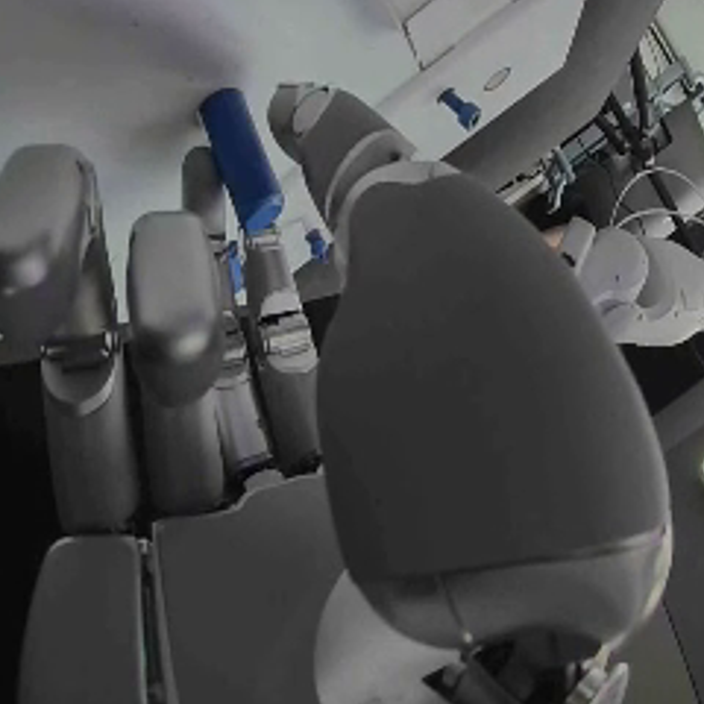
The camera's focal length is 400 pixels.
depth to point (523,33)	0.192 metres
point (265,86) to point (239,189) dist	0.044 metres
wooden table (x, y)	can't see any wooden table
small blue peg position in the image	(239,156)
